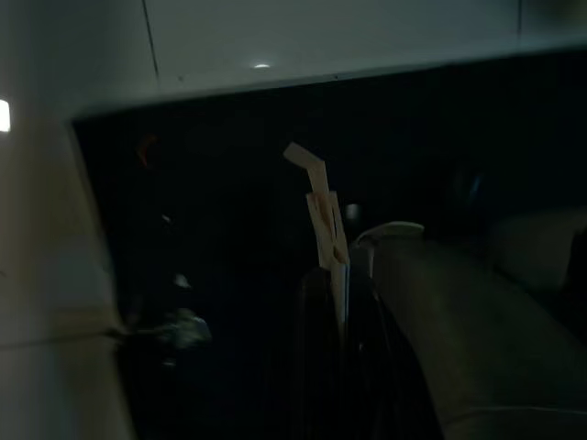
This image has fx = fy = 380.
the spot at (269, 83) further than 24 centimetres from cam yep
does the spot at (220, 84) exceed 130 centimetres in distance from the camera nope
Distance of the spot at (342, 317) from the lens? around 8.0 centimetres
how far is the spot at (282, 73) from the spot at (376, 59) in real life around 13.2 centimetres
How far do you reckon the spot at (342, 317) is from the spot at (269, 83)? around 47.4 centimetres
